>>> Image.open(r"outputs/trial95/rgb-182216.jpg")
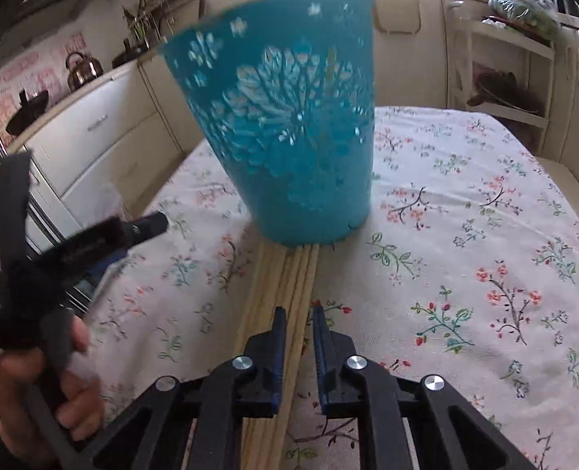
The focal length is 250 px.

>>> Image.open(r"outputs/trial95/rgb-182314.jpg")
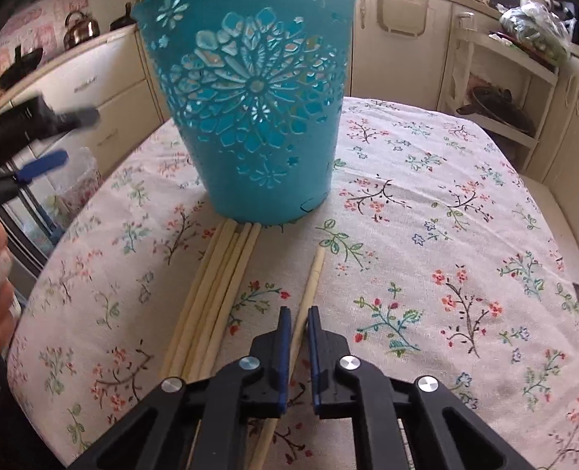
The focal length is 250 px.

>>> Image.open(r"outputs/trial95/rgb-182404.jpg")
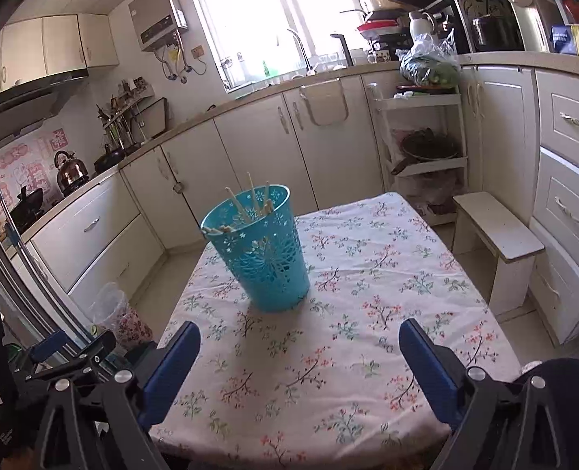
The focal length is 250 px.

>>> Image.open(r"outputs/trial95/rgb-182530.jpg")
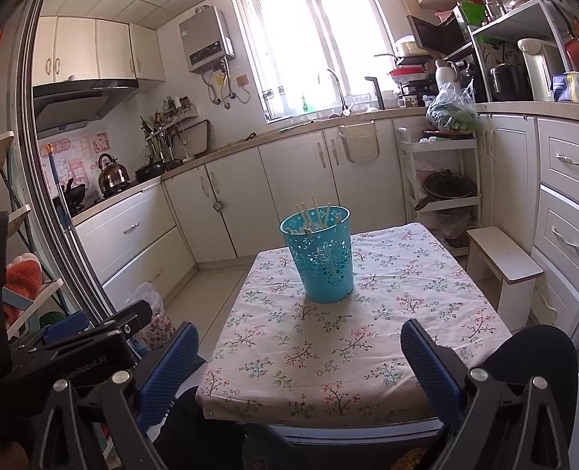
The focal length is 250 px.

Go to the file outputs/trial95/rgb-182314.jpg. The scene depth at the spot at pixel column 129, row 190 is 22 centimetres.
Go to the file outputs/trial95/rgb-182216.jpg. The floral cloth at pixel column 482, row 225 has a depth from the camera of 15 centimetres.
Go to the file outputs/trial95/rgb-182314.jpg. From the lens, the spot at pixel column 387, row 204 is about 18 centimetres away.
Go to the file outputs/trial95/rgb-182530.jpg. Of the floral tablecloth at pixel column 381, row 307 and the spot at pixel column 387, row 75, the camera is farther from the spot at pixel column 387, row 75.
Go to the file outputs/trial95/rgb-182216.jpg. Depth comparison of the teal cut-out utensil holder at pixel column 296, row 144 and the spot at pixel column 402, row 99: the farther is the spot at pixel column 402, row 99.
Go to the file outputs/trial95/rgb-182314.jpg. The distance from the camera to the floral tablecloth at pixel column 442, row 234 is 16 centimetres.
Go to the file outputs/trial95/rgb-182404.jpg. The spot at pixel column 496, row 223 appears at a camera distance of 57 centimetres.
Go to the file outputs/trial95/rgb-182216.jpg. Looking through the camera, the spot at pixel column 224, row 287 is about 17 centimetres away.
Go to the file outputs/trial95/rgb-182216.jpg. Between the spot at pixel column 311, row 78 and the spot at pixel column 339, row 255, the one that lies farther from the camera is the spot at pixel column 339, row 255.
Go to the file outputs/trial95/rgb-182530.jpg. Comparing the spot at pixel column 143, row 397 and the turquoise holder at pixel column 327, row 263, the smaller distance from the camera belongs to the spot at pixel column 143, row 397.
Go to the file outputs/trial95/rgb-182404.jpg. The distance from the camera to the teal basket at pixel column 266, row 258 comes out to 31 centimetres.
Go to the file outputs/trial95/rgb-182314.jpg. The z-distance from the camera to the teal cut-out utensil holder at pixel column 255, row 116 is 11 centimetres.
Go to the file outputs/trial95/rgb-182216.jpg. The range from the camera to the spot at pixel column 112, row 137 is 96 centimetres.
